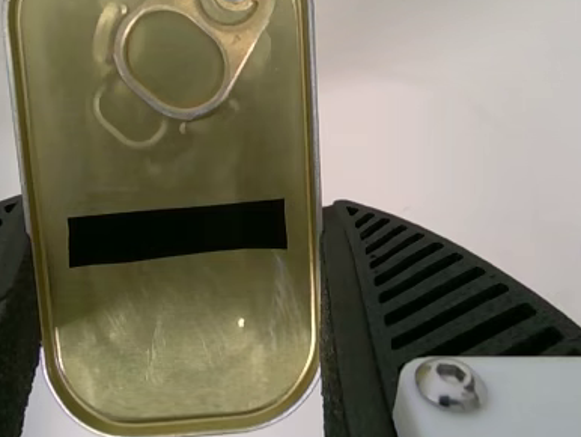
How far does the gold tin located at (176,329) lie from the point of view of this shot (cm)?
Its depth is about 11.5 centimeters.

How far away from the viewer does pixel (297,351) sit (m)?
Roughly 0.120 meters from the viewpoint.

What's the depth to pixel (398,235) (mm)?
Depth: 111 millimeters.

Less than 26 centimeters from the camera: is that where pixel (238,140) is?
Yes

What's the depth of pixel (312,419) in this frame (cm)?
Estimated at 28.5 centimeters.

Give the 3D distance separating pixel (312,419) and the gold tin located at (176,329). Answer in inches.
They're about 7.3 inches apart.

